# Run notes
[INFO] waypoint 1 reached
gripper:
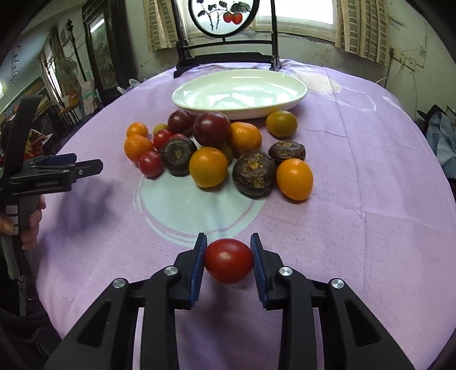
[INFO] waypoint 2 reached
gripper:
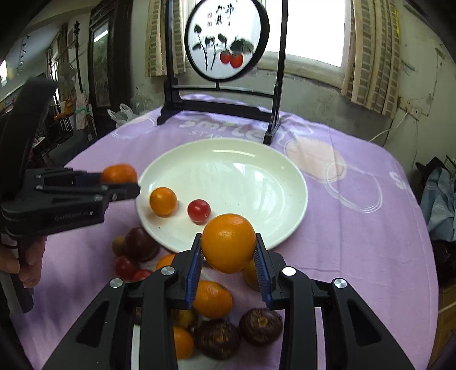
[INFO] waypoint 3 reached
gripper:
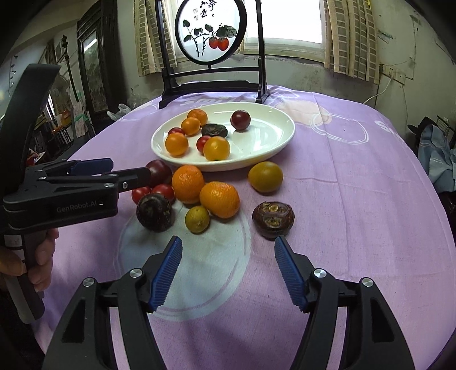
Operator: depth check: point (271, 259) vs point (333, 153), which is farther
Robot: point (333, 153)
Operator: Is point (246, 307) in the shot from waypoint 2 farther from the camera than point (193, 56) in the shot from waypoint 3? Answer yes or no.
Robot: no
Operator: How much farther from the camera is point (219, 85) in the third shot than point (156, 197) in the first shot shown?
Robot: 31.3 centimetres
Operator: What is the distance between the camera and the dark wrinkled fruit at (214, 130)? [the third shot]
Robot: 28.2 centimetres
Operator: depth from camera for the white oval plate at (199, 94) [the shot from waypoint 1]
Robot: 33.1 centimetres
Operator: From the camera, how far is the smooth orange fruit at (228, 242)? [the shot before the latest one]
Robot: 10.0 centimetres
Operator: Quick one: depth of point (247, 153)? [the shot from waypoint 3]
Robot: 26.1 centimetres
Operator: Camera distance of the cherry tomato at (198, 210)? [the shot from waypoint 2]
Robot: 21.4 centimetres
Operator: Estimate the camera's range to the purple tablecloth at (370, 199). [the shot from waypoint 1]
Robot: 14.6 centimetres
